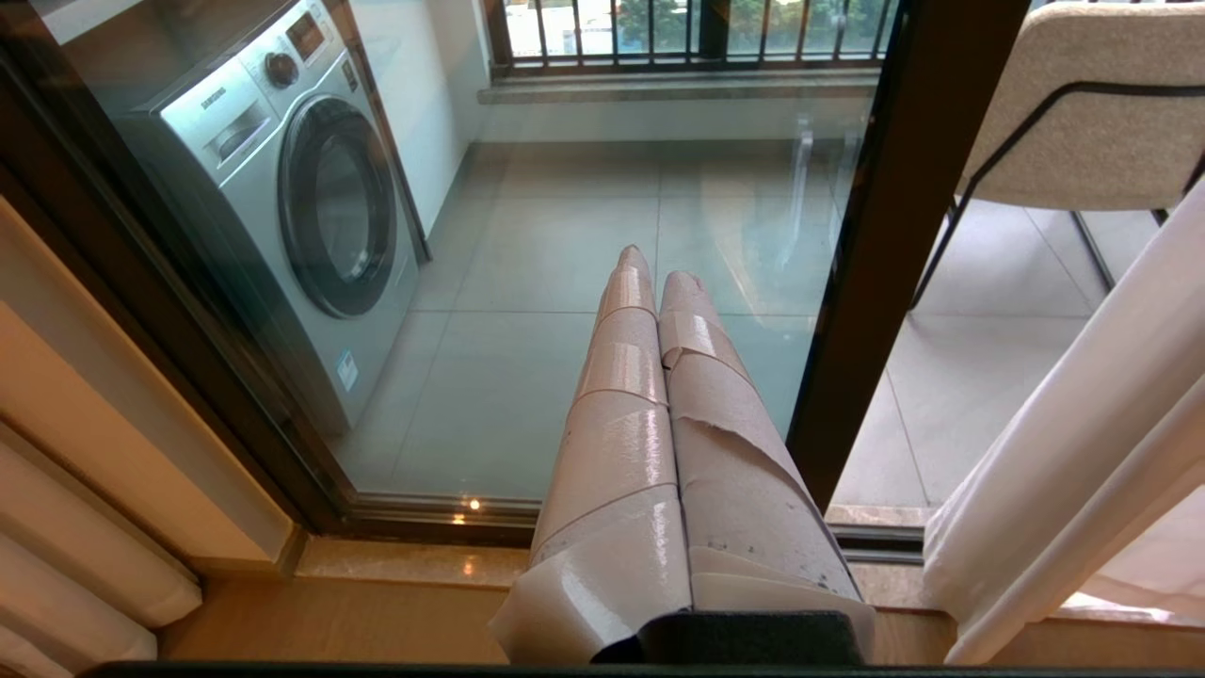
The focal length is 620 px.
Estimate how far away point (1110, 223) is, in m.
1.879
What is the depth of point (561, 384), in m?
0.905
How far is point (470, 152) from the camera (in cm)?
63.9
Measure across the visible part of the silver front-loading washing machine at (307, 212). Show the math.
Physical span ≈ 41.5 cm
Endpoints: (215, 57), (390, 349)
Apparent span = √((390 - 215)² + (349 - 57)²) = 340 px
